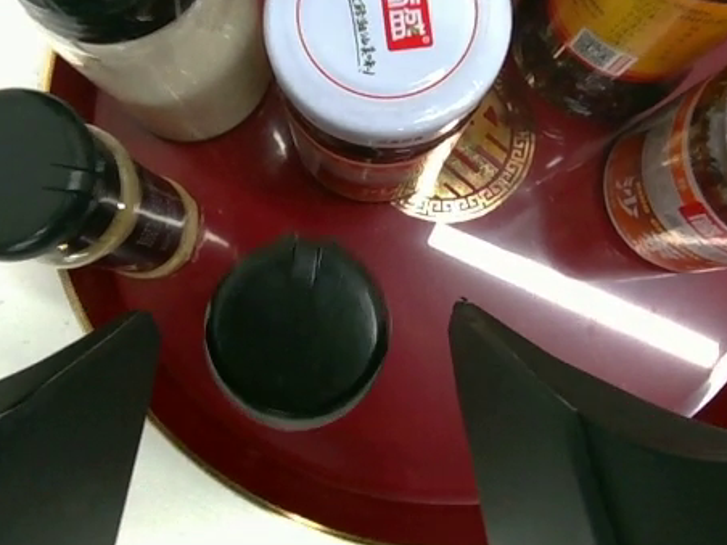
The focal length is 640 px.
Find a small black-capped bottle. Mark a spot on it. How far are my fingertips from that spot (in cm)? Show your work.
Where the fingertips would meet: pixel (301, 322), depth ≈ 14.9 cm
Small black-capped bottle: pixel (296, 328), depth ≈ 13.6 cm
Ahead = object depth - fingertip depth = 13.6 - 14.9 = -1.3 cm
Right of the fingertips ≈ -0.1 cm
Down from the fingertips ≈ 0.0 cm
Total distance = sqrt(ahead^2 + right^2 + down^2) = sqrt((-1.3)^2 + (-0.1)^2 + 0.0^2) = 1.3 cm
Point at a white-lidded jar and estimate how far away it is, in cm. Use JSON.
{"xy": [388, 10], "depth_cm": 15.5}
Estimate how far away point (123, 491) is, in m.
0.126
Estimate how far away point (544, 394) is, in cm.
9.0
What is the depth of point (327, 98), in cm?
15.4
